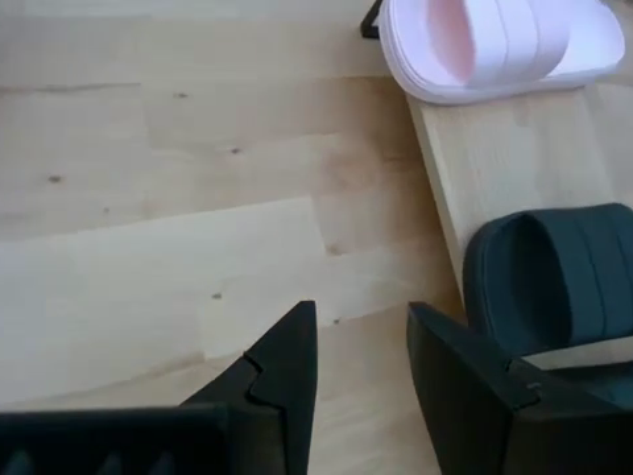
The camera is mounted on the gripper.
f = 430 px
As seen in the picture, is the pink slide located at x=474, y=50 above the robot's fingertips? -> yes
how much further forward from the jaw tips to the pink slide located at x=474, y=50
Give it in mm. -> 206
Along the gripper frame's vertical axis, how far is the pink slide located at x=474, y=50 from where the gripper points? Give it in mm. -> up 78
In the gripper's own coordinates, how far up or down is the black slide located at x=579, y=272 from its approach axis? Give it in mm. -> down 52
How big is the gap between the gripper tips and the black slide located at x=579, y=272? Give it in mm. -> 212
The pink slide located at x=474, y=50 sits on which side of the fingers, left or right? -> right
